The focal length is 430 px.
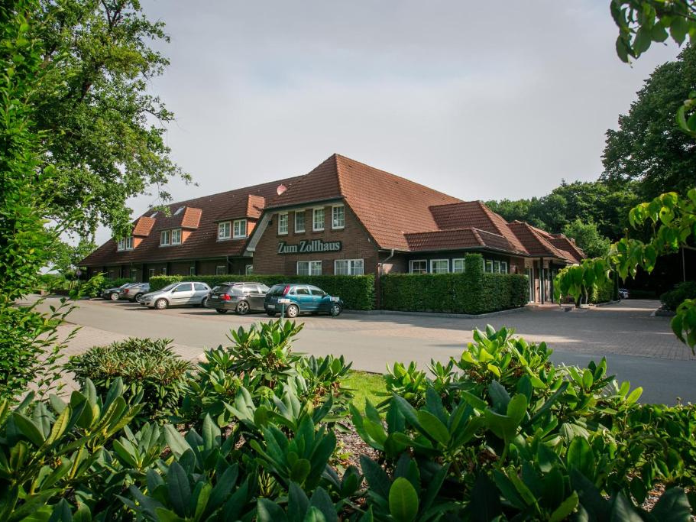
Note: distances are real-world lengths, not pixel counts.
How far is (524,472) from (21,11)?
464 centimetres

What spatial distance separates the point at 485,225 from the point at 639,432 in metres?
28.2

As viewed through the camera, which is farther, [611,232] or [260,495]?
[611,232]

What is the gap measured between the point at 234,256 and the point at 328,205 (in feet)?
31.8

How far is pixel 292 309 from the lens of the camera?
22120 mm

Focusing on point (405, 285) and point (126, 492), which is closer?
point (126, 492)

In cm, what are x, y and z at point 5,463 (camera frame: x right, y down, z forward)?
(-112, 66, 138)

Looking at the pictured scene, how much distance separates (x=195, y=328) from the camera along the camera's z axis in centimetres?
1635

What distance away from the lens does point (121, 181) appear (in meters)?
19.1

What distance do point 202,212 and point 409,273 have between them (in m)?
23.7

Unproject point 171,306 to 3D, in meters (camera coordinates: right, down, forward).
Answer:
(-12.13, 3.15, 29.30)

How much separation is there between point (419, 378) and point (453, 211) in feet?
99.9

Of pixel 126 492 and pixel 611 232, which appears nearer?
pixel 126 492

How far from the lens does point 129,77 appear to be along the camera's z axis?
66.0ft

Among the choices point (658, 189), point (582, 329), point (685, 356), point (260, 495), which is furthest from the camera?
point (658, 189)

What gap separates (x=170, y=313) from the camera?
933 inches

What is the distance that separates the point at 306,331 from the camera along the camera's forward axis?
50.4 feet

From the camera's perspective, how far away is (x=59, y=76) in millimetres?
4530

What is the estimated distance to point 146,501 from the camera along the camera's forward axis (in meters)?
1.17

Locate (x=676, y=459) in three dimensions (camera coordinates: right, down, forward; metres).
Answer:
(1.53, 0.93, 2.06)

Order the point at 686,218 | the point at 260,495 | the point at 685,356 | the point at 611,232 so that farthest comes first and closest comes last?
the point at 611,232 > the point at 685,356 > the point at 686,218 > the point at 260,495

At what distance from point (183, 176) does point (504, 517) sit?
22559 mm

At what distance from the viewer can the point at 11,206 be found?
3025mm
